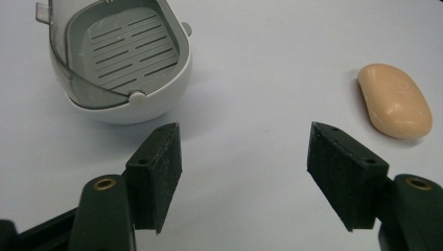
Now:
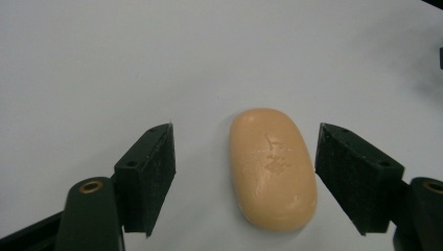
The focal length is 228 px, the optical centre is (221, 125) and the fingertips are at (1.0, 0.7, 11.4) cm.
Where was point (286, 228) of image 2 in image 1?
[410, 134]
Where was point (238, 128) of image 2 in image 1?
[365, 73]
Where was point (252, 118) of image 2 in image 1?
[374, 70]
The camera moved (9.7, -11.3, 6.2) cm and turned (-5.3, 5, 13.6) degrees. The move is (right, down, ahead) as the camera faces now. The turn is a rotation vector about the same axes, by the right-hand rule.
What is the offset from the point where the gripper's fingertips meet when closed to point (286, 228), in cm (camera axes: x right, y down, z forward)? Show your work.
In image 1: (410, 134)
Lens distortion: small
Corrected for the turn = (410, 134) rotated by (5.3, -5, -13.6) degrees = (375, 73)
Shift in y = 73 - 228 = -155 px
Pixels from centre = 73 - 125 = -52 px
Depth = (focal length × move down - pixels from centre × move ahead) / shift = (228 × (-11.3) - (-52) × 6.2) / (-155) = (-2576.4 - (-322.4)) / (-155) = -2254 / (-155) = 14.5 cm
Right of the camera = (x - centre x) × depth / focal length = (286 - 221) × 14.5 / 228 = 4.1 cm
Down from the camera = (y - centre y) × depth / focal length = (228 - 125) × 14.5 / 228 = 6.6 cm
Offset = (right, down, depth) - fingertips = (4.1, 6.6, 14.5) - (1.0, 0.7, 11.4) = (3.1, 5.9, 3.1) cm
Would closing now pinch that exact spot? no
